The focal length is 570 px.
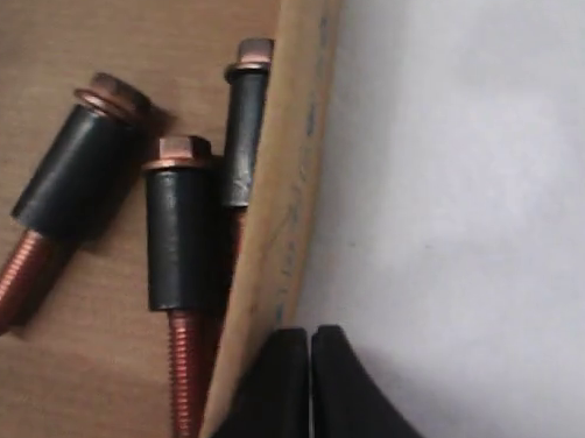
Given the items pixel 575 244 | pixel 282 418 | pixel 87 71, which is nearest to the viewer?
pixel 282 418

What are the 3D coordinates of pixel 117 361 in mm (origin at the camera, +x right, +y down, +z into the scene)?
(-50, 41, 167)

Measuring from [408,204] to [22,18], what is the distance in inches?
5.59

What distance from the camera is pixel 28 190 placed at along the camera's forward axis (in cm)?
16.4

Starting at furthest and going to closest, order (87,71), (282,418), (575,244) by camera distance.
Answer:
1. (87,71)
2. (575,244)
3. (282,418)

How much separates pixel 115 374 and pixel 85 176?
0.057 metres

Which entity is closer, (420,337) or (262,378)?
(262,378)

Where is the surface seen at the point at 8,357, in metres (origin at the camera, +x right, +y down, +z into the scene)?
(-0.084, 0.041, 0.173)

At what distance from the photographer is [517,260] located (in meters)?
0.149

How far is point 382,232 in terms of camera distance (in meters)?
0.155

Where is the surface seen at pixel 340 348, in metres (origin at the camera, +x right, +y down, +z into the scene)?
(0.009, 0.025, 0.111)

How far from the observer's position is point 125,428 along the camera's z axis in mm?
163

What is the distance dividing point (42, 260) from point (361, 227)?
0.092 m

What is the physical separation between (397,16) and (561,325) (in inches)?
3.76

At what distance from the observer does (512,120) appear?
0.508ft

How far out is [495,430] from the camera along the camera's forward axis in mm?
142

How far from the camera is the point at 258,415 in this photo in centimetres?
8.7

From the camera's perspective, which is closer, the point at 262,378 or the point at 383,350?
the point at 262,378

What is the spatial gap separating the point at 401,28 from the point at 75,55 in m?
0.104

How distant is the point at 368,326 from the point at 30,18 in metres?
0.149

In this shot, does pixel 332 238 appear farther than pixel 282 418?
Yes

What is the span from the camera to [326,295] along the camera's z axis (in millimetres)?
154

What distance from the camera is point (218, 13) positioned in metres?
0.180
